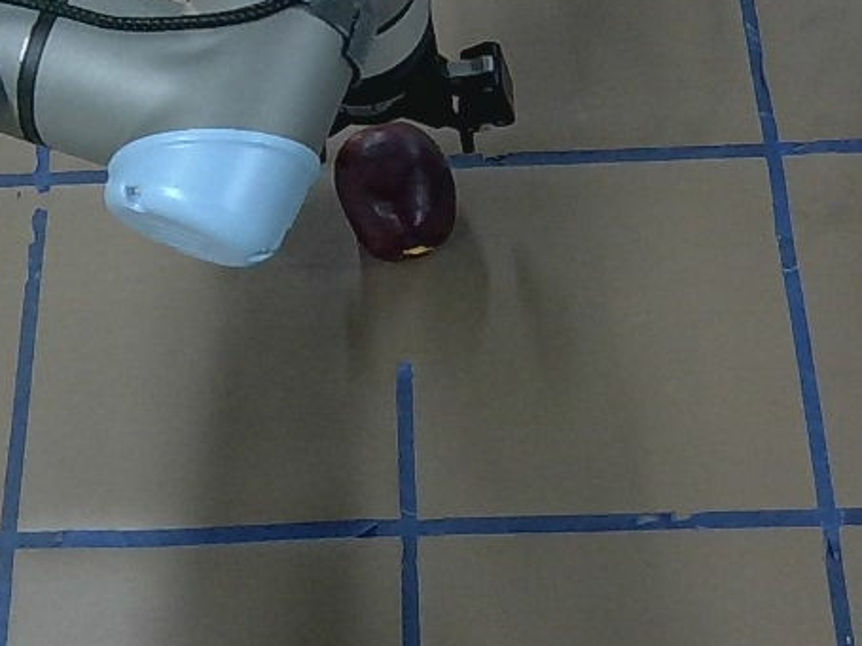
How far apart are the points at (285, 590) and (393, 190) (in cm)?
24.4
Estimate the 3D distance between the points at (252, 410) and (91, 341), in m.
0.11
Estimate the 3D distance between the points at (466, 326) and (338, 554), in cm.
16.1
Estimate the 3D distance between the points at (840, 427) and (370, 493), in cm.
28.6
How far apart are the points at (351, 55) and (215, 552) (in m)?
0.37
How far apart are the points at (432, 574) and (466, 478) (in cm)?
6.0
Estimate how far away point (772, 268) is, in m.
0.84
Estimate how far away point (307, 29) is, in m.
0.52
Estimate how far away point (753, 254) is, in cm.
84.5
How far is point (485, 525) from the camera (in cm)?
78.4
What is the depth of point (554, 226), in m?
0.86
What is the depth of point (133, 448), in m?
0.81
